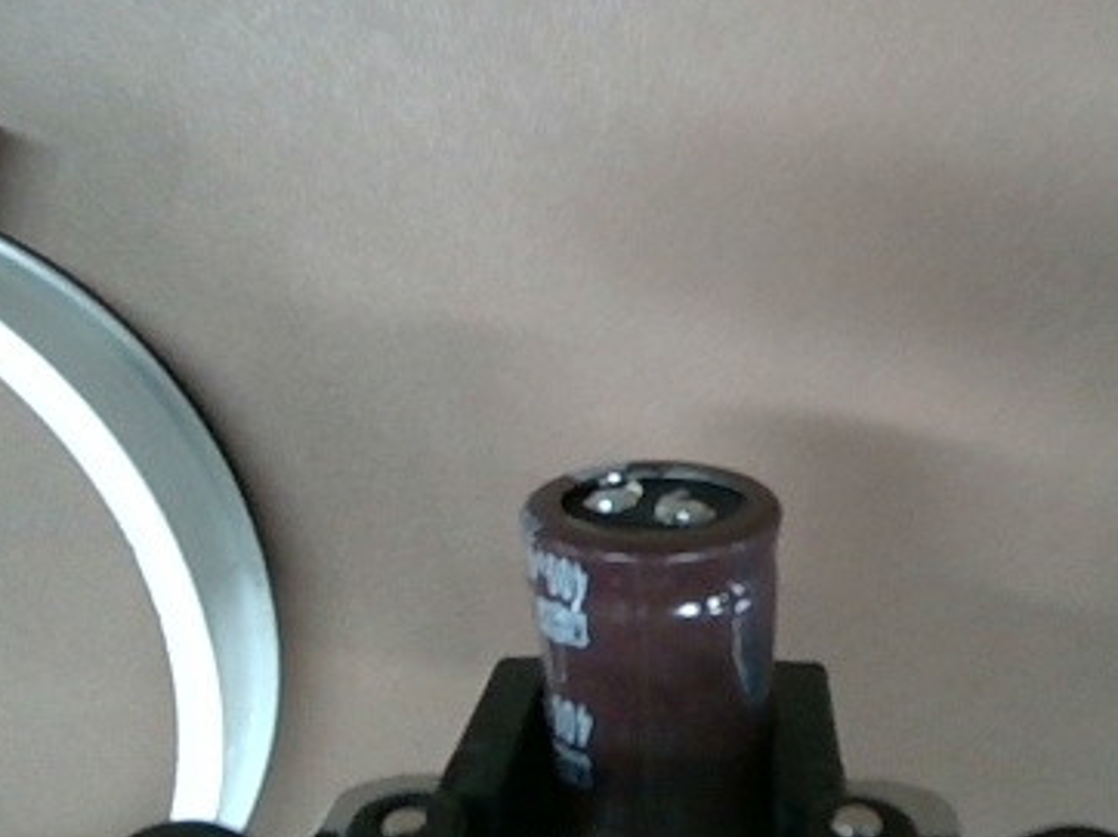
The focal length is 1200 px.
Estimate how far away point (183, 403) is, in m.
0.21
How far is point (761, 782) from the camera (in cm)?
13.7
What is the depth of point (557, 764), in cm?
13.5
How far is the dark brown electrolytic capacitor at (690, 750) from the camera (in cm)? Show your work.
Physical size ≈ 2.4 cm
Edge pixels: (554, 750), (770, 750)
Size in the image = 770 - 554 = 216 px
Depth = focal length · physical size / size in the image = 1200 · 2.4 / 216 = 13.3 cm
